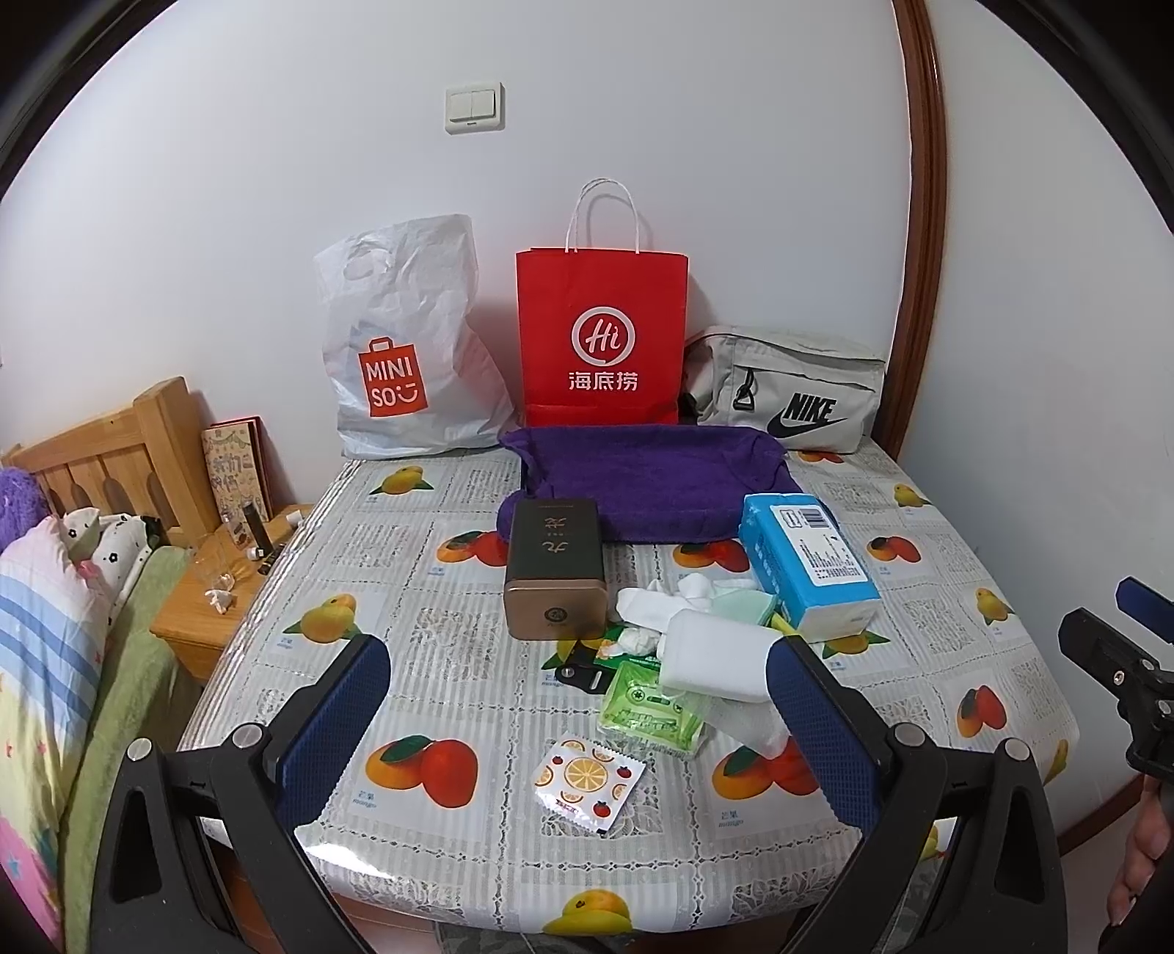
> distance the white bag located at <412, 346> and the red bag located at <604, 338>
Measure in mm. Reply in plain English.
In the real scene, the white bag located at <412, 346> and the red bag located at <604, 338> are separated by 253 millimetres, point to point.
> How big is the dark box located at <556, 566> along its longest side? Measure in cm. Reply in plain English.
The physical length of the dark box located at <556, 566> comes to roughly 13.0 centimetres.
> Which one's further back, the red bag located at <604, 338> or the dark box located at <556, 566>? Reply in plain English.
Of the red bag located at <604, 338> and the dark box located at <556, 566>, the more remote from the camera is the red bag.
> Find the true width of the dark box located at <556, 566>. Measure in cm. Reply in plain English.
To fit around the dark box located at <556, 566>, the fingers should spread 7.8 centimetres.
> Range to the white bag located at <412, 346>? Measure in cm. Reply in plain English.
In camera coordinates, the white bag located at <412, 346> has a depth of 49.1 centimetres.
